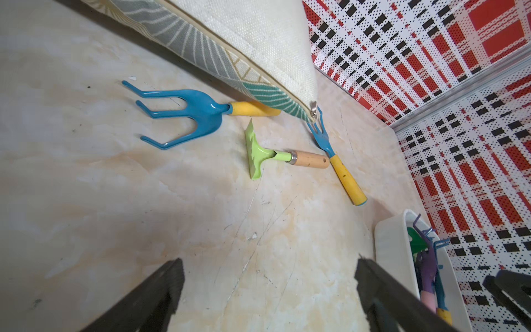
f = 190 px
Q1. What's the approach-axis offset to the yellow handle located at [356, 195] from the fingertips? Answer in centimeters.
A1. 23.0 cm

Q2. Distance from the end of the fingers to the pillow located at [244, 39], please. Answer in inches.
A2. 7.2 in

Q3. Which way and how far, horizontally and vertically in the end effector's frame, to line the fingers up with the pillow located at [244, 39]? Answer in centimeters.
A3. Left: 2.3 cm; up: 10.7 cm

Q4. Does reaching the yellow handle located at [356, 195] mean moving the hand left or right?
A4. Right

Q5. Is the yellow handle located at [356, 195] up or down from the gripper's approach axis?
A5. Down

